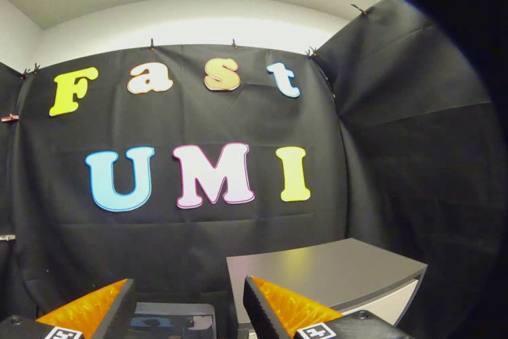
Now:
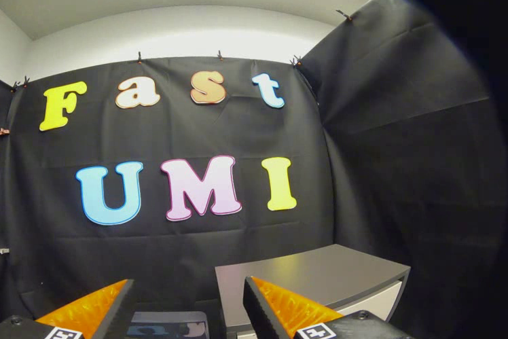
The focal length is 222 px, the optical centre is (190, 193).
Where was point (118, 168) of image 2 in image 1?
[129, 153]
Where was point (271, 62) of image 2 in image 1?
[286, 52]
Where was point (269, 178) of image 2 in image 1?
[283, 167]
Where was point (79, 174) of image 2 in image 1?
[88, 159]
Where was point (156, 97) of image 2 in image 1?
[169, 83]
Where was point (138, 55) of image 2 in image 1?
[151, 42]
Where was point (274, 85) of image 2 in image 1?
[289, 74]
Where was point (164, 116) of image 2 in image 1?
[177, 102]
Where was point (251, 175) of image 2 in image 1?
[265, 164]
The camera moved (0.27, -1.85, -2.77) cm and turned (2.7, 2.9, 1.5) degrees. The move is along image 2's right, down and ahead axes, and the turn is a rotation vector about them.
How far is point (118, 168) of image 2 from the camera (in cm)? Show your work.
Same point in image 1: (129, 153)
Lens distortion: too large to triangulate
Depth by eye: about 100.1 cm
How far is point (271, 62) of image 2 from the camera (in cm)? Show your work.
Same point in image 1: (286, 52)
Lens distortion: too large to triangulate
Depth by eye: about 116.2 cm
